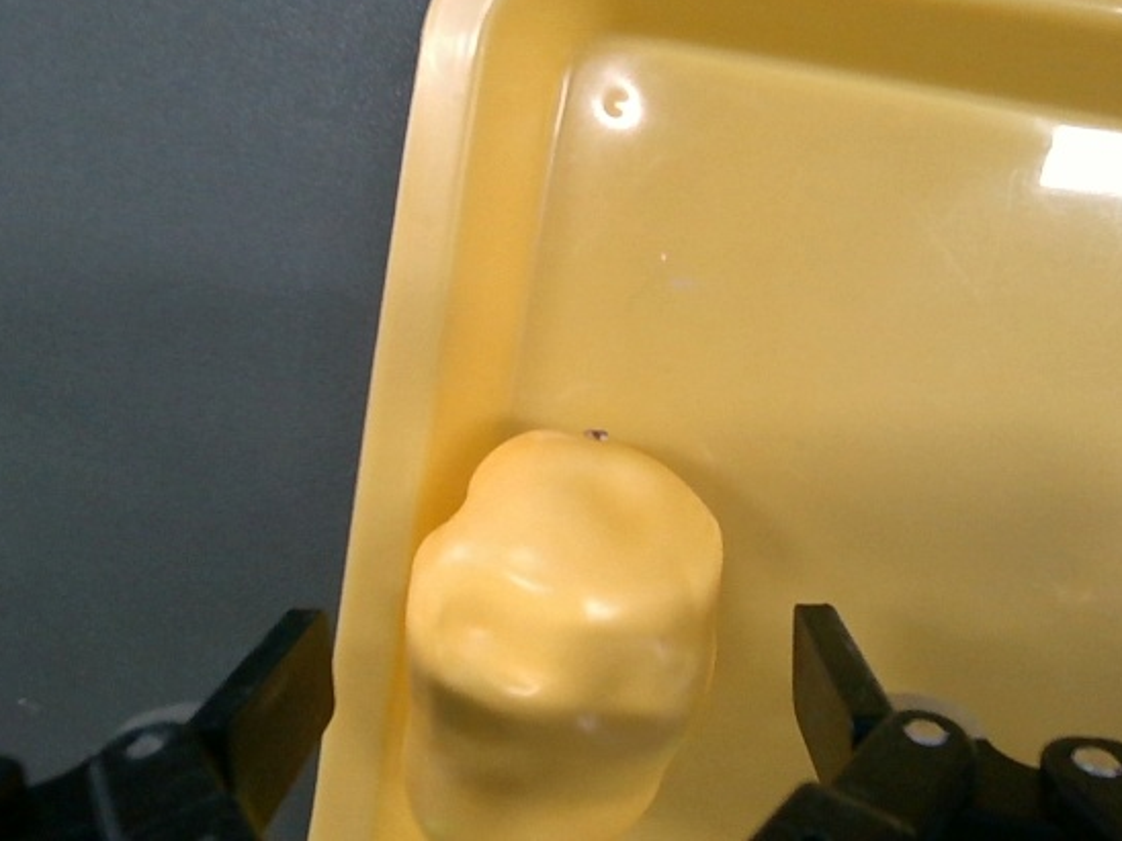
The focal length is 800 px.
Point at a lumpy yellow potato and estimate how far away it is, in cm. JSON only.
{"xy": [564, 629], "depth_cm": 14.9}
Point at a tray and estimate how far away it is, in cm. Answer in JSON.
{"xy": [875, 371], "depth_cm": 18.6}
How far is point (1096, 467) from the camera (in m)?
0.184
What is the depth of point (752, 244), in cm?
18.5
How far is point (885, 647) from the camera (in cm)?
19.4
